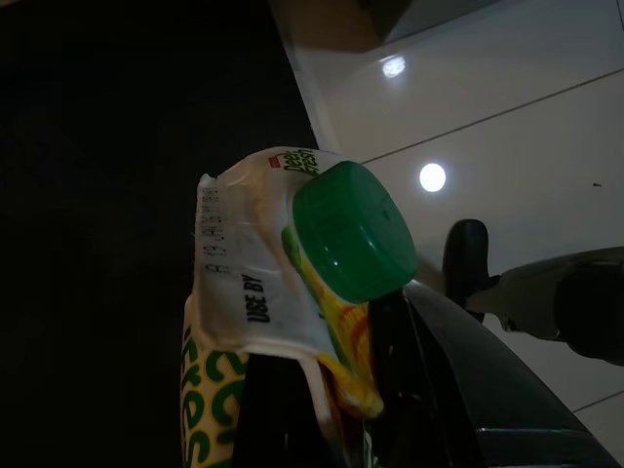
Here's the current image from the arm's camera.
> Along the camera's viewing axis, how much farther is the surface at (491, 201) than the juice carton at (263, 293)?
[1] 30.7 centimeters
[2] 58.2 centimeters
[2] 58.2 centimeters
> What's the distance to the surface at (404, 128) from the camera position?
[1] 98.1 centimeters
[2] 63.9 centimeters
[2] 63.9 centimeters
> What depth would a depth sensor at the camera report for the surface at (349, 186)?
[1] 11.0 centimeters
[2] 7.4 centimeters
[2] 7.4 centimeters
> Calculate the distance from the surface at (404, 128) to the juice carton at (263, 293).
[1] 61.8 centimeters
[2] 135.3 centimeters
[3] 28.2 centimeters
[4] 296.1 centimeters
[1] 61.8 centimeters
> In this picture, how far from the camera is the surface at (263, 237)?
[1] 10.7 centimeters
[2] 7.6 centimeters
[2] 7.6 centimeters
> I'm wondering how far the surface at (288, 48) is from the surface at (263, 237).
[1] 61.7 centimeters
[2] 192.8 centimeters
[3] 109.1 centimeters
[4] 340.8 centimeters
[1] 61.7 centimeters
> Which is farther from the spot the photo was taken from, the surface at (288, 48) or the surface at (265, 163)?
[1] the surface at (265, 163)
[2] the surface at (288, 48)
[2] the surface at (288, 48)
